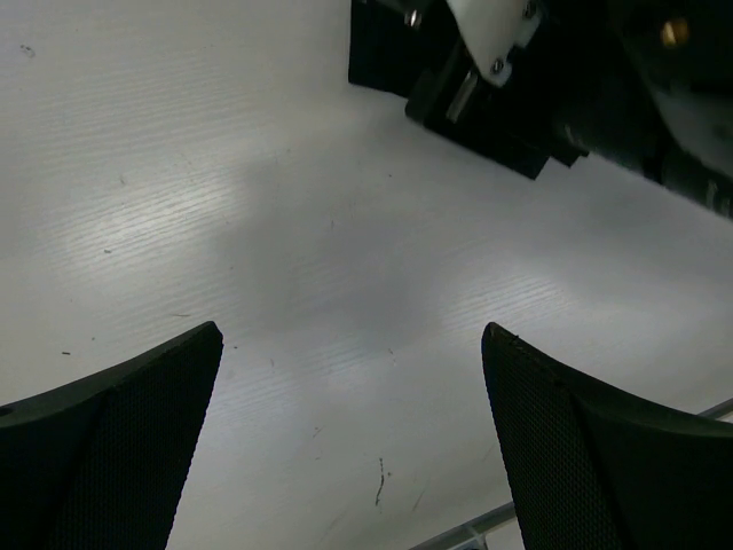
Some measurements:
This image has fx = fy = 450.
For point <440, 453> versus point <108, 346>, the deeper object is point <440, 453>.
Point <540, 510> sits 9.8cm from the camera.
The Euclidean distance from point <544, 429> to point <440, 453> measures 28.0cm.
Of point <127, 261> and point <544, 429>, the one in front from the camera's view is point <544, 429>.
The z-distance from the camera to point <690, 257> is 37.8cm.
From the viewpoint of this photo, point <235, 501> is 32.0cm away.
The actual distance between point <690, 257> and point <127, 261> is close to 43.4cm.
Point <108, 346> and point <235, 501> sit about 14.1cm from each other.
